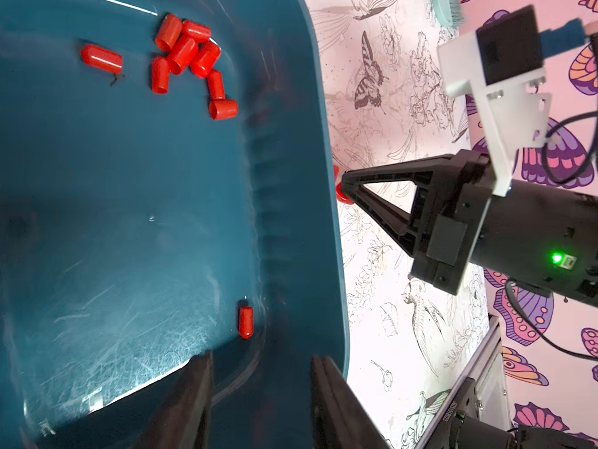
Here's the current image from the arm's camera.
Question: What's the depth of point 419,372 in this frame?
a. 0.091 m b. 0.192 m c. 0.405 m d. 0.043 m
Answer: c

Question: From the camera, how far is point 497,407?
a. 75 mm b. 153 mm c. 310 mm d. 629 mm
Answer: d

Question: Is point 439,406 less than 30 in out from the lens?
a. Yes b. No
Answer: a

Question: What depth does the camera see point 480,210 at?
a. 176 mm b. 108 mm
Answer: a

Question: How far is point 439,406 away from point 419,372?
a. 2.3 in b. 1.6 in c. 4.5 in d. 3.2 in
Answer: d

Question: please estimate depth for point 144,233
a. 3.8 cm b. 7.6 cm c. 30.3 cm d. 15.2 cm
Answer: d

